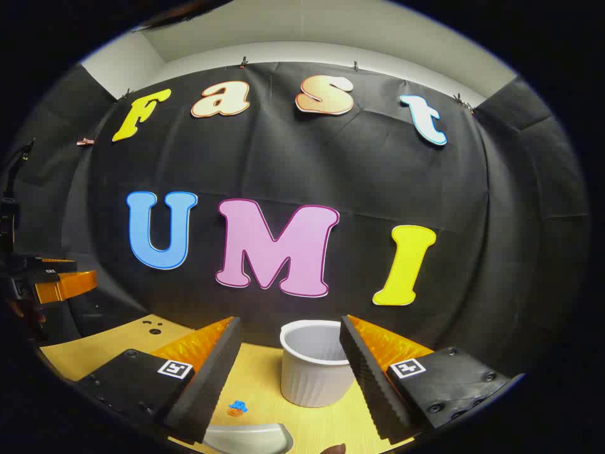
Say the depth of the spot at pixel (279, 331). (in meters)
Approx. 0.626 m
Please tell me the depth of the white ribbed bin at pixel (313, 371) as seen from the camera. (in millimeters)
Approx. 292 mm
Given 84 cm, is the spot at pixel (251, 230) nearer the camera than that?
Yep
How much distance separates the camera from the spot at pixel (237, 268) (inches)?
Approx. 23.3 in
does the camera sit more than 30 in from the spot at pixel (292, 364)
Nope
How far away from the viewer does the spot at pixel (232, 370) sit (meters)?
Approx. 0.457 m
